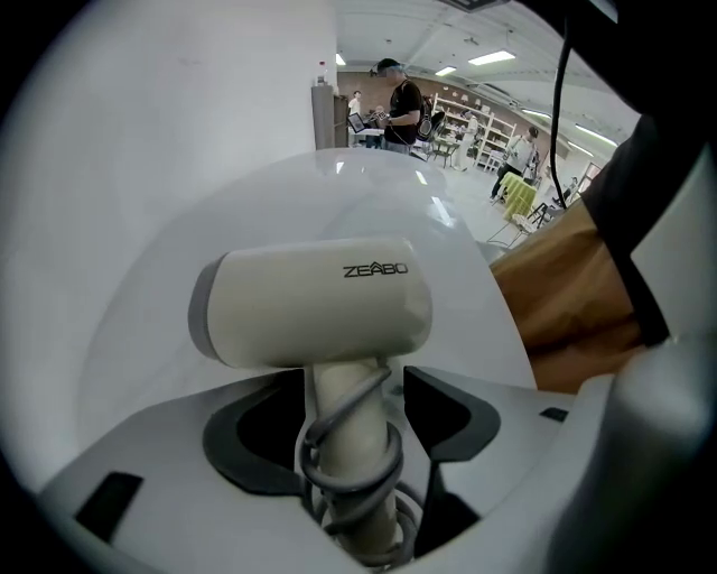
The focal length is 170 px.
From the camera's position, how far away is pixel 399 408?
0.085 meters

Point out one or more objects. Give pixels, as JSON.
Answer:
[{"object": "brown seat", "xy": [571, 281]}, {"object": "cream hair dryer", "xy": [313, 305]}]

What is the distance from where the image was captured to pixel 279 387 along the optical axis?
2.36 inches
